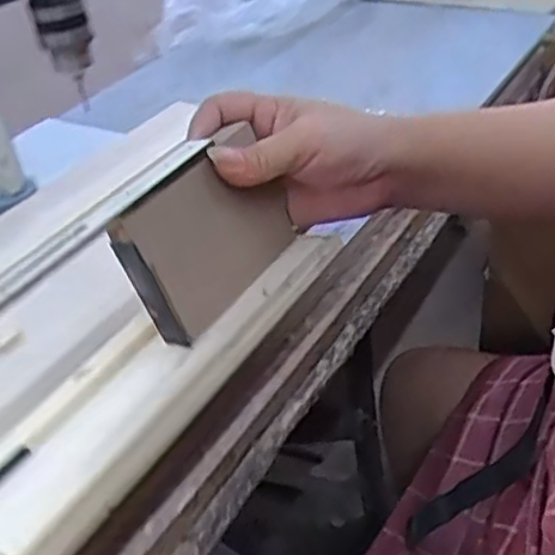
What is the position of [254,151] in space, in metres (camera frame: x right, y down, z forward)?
(-0.012, -0.063, 0.380)

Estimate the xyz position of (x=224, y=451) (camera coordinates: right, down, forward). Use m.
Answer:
(-0.030, 0.099, 0.440)

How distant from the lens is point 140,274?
1.169ft

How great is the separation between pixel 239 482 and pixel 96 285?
144mm

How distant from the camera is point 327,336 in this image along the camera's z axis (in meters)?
0.513

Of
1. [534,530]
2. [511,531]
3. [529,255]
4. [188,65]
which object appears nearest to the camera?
[534,530]

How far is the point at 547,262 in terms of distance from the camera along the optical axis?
2.122ft

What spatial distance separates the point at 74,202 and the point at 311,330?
212 millimetres

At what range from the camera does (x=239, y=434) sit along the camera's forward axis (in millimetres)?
448

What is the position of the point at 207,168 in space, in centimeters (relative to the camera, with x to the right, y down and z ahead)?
(-3.4, -5.4, 37.3)

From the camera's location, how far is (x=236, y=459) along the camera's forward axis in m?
0.445

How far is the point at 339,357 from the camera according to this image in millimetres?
520

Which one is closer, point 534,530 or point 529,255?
point 534,530

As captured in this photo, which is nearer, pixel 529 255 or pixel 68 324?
pixel 68 324

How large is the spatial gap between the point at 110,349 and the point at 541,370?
34.6cm

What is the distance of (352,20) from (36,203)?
0.466m

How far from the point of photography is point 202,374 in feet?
1.128

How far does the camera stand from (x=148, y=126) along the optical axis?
0.658 m

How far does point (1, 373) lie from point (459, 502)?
0.286m

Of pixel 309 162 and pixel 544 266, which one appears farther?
pixel 544 266

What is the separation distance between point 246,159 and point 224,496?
19.2cm

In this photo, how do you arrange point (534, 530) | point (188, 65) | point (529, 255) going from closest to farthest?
point (534, 530)
point (529, 255)
point (188, 65)

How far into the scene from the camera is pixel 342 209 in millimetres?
412
